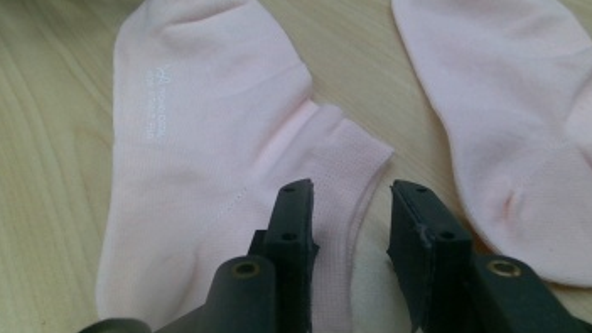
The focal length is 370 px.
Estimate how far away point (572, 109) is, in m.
0.136
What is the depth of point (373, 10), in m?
0.186
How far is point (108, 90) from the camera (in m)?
0.163
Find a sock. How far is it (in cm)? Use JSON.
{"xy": [225, 134], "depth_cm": 13.8}
